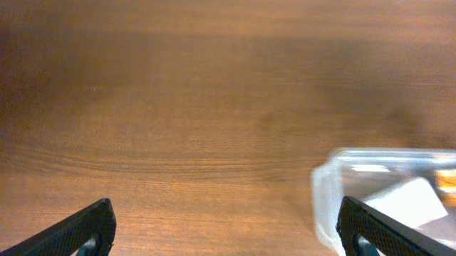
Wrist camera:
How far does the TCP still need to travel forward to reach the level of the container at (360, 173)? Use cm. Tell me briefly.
22.5 centimetres ahead.

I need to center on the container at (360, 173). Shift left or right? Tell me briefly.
Right for the container at (360, 173).

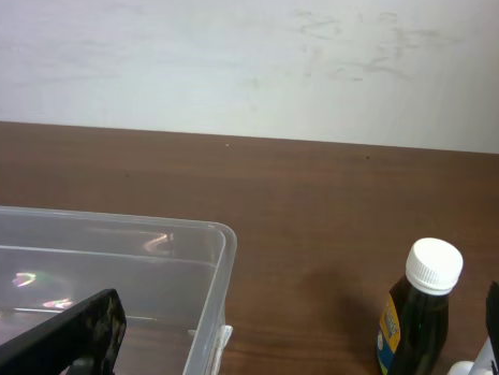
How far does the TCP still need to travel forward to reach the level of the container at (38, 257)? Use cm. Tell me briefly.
13.5 centimetres ahead.

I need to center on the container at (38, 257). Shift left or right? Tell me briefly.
Left for the container at (38, 257).

